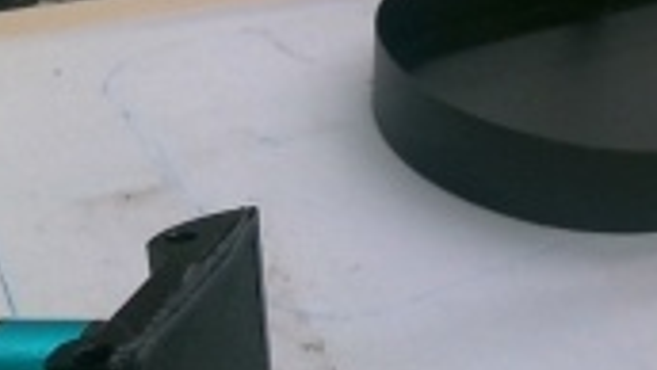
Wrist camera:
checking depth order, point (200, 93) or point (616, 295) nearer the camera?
point (616, 295)

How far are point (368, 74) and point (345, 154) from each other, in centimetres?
6.4 cm

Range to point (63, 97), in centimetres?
32.4 cm

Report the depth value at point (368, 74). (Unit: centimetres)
34.2 cm

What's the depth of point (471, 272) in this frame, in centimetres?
23.5 cm

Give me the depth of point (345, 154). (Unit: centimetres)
28.9 cm

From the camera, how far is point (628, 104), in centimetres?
31.8 cm

